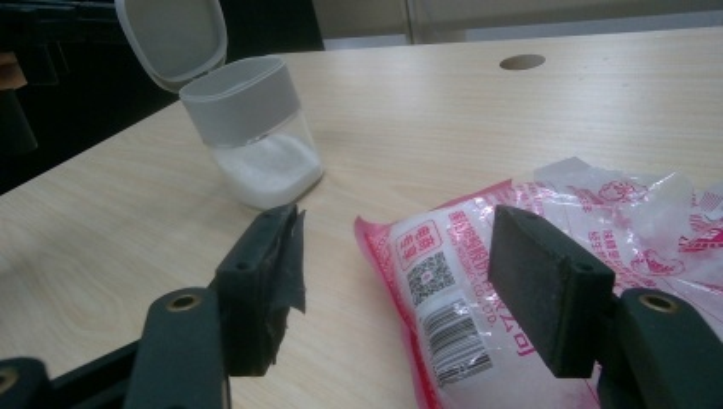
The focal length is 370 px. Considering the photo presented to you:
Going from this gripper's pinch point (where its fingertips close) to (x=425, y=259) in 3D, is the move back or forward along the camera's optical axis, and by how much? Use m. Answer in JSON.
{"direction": "forward", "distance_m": 0.059}

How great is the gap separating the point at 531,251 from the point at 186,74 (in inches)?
12.07

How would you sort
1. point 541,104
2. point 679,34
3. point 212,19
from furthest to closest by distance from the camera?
point 679,34 > point 541,104 > point 212,19

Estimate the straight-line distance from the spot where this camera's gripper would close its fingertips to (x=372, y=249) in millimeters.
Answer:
108

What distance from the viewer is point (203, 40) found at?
1.006ft

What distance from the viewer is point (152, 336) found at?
5.7cm

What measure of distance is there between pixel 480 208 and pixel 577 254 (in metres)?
0.114

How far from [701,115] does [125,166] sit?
594 mm

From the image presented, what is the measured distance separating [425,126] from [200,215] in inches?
8.98

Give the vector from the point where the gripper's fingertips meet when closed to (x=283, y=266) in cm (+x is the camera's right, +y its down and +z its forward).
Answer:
(-2.7, 0.8, -2.7)

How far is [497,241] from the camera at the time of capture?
98 mm

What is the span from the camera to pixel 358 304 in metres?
0.216

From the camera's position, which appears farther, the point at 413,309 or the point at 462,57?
the point at 462,57

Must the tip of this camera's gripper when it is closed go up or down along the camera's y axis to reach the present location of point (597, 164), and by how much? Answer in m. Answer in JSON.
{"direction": "up", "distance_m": 0.035}

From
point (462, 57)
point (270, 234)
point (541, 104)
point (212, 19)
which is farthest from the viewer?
point (462, 57)

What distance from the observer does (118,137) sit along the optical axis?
1.893 ft

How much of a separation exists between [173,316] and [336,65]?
584 mm

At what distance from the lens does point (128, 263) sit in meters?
0.306

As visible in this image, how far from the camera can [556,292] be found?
0.072 meters

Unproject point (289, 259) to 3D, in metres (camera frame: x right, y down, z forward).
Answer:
(-0.017, 0.013, 0.088)

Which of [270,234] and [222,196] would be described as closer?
[270,234]

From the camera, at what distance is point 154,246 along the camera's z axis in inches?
12.42

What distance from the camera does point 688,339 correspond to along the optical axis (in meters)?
0.056

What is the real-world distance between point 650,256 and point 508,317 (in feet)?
0.252

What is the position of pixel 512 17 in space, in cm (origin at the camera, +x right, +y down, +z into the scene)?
(66.4, -82.0, 161.7)

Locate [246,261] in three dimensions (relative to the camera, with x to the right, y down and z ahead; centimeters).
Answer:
(-2.2, 1.1, 7.1)
